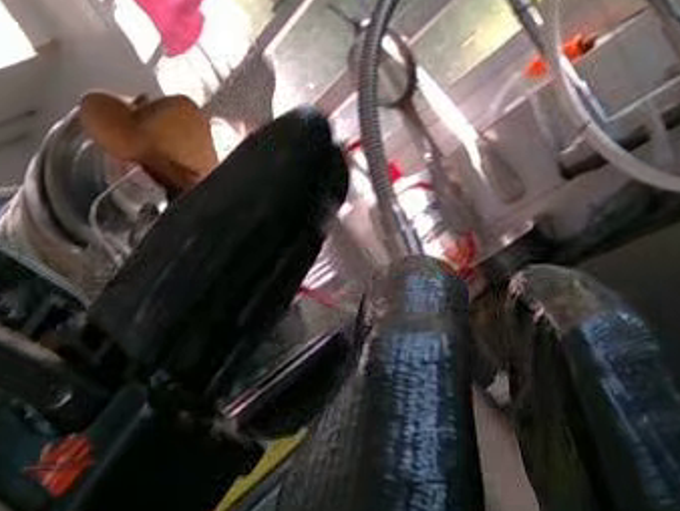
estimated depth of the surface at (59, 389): 0.16 m.
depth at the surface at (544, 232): 0.71 m.
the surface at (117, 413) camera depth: 0.16 m.
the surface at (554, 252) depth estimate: 0.70 m.
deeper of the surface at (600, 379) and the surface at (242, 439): The surface at (242, 439).
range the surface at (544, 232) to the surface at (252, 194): 0.57 m.
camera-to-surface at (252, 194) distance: 0.18 m.
